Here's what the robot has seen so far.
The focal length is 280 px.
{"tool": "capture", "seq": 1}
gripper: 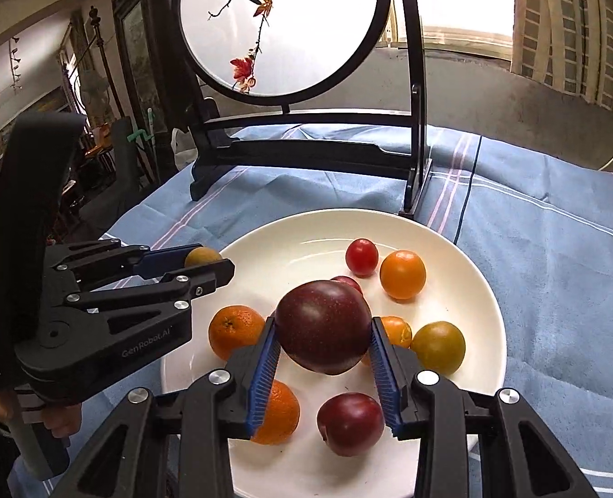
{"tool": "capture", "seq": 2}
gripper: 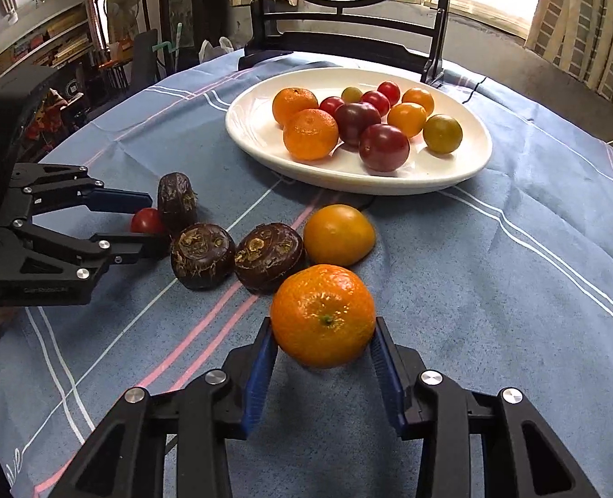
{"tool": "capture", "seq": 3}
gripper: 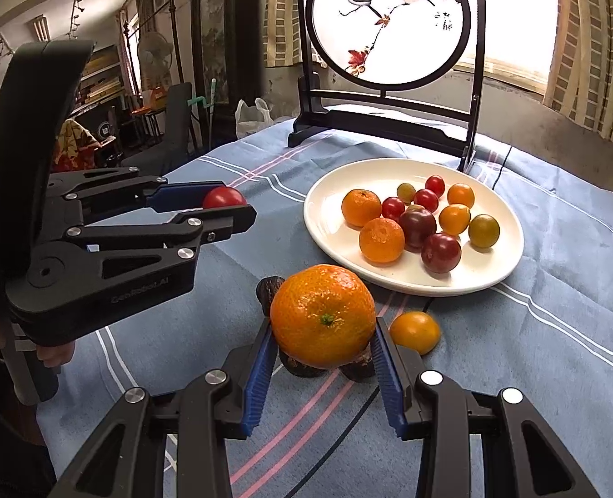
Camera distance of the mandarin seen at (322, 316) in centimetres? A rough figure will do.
10 cm
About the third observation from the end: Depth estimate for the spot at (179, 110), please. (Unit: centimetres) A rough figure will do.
129 cm
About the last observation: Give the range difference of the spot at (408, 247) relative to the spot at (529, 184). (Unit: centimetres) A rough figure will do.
-10 cm
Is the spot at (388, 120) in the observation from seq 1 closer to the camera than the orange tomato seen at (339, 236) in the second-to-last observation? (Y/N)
N
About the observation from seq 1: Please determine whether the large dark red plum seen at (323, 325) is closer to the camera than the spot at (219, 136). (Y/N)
Y
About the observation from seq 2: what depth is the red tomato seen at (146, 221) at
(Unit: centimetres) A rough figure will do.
17 cm
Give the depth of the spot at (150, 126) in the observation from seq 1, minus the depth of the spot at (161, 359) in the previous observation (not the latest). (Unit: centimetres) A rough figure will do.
127 cm
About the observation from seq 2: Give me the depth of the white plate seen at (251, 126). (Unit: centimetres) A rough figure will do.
25 cm
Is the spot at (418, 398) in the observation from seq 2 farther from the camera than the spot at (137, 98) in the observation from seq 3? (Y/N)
N
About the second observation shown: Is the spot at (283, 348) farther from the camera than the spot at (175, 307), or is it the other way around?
the spot at (175, 307)
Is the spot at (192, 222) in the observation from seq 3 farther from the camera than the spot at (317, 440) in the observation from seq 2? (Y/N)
Y
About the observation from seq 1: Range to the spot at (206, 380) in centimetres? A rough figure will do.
7 cm
